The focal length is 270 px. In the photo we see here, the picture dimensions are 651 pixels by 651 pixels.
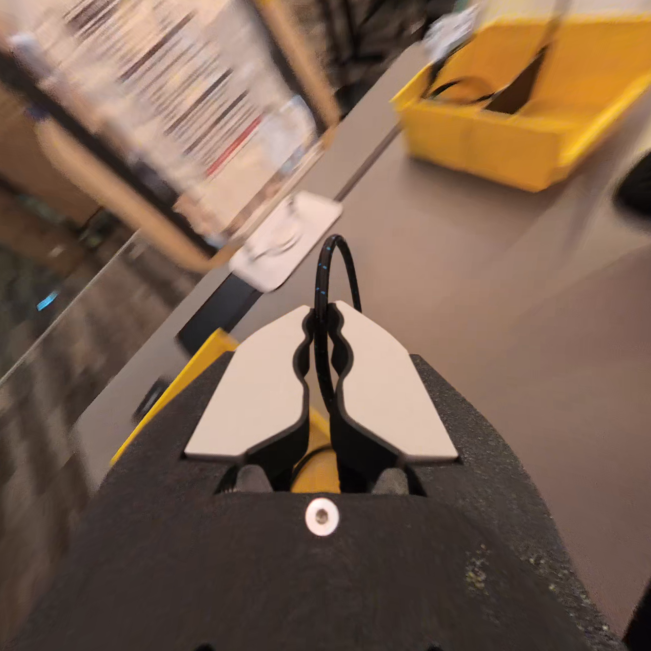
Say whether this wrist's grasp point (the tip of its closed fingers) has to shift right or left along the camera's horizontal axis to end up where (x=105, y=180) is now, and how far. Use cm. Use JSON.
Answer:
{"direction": "left", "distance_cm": 25.7}

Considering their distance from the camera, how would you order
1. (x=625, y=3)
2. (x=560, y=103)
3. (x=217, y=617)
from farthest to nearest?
(x=625, y=3)
(x=560, y=103)
(x=217, y=617)

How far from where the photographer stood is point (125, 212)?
33.9 centimetres

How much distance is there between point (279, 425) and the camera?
0.230 feet

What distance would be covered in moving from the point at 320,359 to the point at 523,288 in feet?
1.20

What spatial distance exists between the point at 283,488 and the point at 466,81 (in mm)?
759

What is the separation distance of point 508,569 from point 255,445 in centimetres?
5.2

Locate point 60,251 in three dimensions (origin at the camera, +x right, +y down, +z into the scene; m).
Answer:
(-2.386, -0.666, 2.456)

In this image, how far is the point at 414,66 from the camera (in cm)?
67.2

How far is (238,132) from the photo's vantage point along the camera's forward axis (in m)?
0.38

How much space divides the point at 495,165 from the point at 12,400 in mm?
3156

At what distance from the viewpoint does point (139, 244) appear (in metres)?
2.30

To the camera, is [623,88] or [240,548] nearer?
[240,548]

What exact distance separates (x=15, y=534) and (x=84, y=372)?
887 millimetres

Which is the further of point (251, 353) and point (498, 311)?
point (498, 311)

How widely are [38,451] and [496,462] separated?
8.308 feet

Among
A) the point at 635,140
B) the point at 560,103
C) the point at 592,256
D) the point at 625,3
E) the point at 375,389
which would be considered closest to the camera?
the point at 375,389

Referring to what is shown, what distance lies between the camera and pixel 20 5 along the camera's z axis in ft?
0.81

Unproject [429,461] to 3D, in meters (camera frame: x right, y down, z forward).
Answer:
(0.024, 0.031, 0.063)

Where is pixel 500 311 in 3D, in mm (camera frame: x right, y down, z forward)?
(236, -19, 368)

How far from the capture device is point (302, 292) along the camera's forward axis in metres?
0.50

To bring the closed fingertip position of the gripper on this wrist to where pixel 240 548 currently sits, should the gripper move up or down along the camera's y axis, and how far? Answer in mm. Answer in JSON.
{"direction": "down", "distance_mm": 45}

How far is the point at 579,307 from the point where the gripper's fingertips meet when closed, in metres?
0.37

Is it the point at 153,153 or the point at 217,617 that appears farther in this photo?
the point at 153,153

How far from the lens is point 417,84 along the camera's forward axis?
0.49 m

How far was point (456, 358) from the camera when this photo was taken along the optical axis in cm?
36.3

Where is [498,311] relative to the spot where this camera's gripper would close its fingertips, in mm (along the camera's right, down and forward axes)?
(235, -10, 225)
